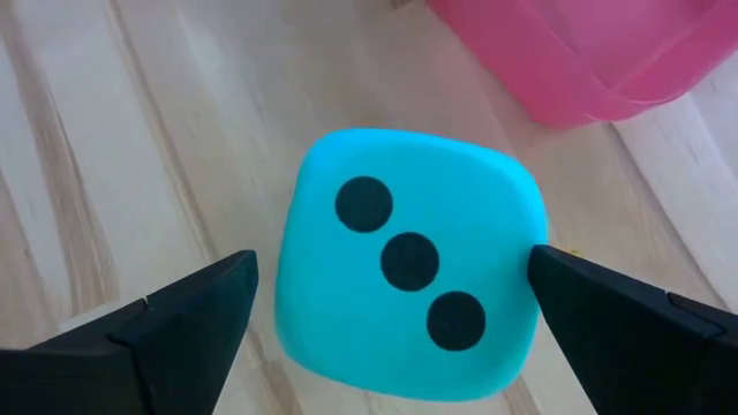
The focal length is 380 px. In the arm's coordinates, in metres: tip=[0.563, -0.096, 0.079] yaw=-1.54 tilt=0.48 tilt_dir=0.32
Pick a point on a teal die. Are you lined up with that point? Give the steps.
Teal die: pixel (406, 306)
Where the gripper would land: (402, 268)
Gap right in the image ~ 0.002 m
Gap up in the image ~ -0.011 m
Image right, in the arm's axes = (cos(yaw), sin(yaw)) = (cos(-1.54), sin(-1.54)) = (0.031, -1.000)
Image up, in the arm's axes = (-sin(yaw), cos(yaw)) = (1.000, 0.031)
Move = gap right * image right + gap up * image up = 0.002 * (0.031, -1.000) + (-0.011) * (1.000, 0.031) = (-0.011, -0.002) m
Goal = tip + move = (0.563, -0.096) + (-0.011, -0.002) = (0.552, -0.098) m
Length of the move = sqrt((-0.011)**2 + (-0.002)**2) = 0.011 m
Lined up (within 0.02 m)? 0.011 < 0.02, so yes
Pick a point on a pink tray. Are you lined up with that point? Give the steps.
Pink tray: pixel (639, 44)
Where the gripper would land: (402, 268)
Gap right in the image ~ 0.114 m
Gap up in the image ~ 0.105 m
Image right, in the arm's axes = (cos(yaw), sin(yaw)) = (cos(-1.54), sin(-1.54)) = (0.031, -1.000)
Image up, in the arm's axes = (-sin(yaw), cos(yaw)) = (1.000, 0.031)
Move = gap right * image right + gap up * image up = 0.114 * (0.031, -1.000) + 0.105 * (1.000, 0.031) = (0.109, -0.111) m
Goal = tip + move = (0.563, -0.096) + (0.109, -0.111) = (0.672, -0.207) m
Length of the move = sqrt(0.109**2 + (-0.111)**2) = 0.156 m
Lined up (within 0.02 m)? 0.156 >= 0.02, so no
